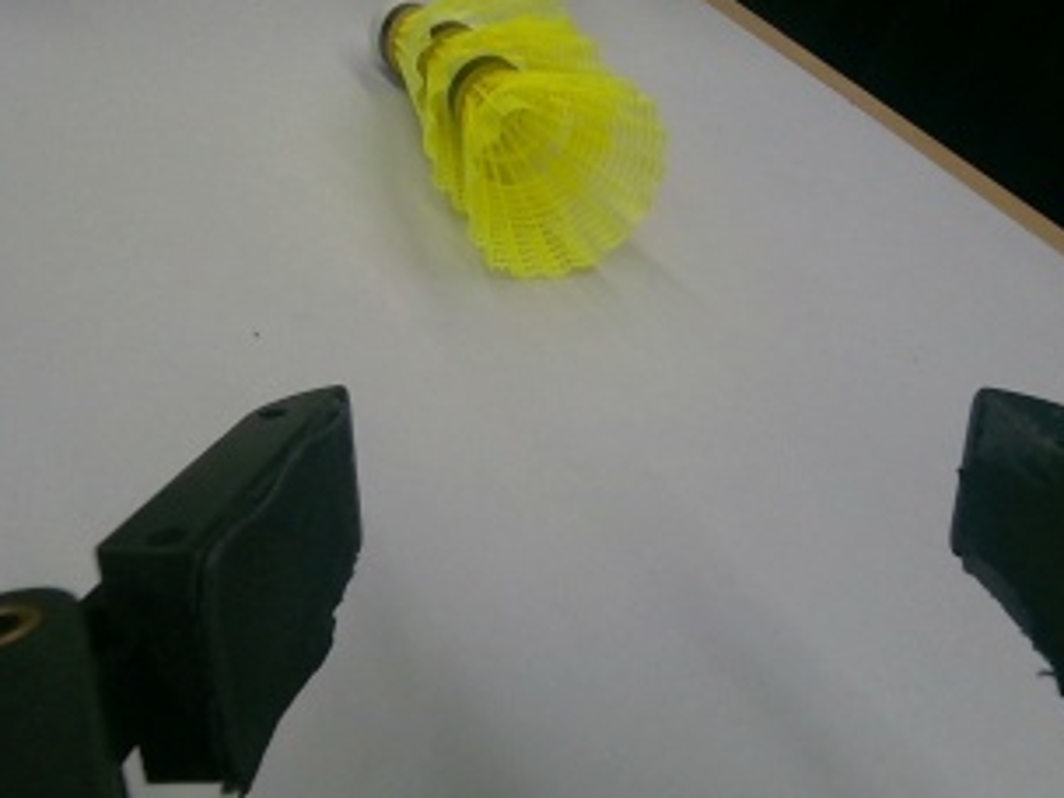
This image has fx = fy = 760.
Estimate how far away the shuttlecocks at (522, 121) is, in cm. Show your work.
Physical span ≈ 6.1 cm
Opposite edges: (432, 180), (606, 68)
Span in the image = √((606 - 432)² + (180 - 68)²) = 207 px
Depth = focal length · physical span / span in the image = 760 · 6.1 / 207 = 22.4 cm
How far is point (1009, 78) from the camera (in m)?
1.440
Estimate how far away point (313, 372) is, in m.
0.182
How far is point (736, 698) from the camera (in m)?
0.160
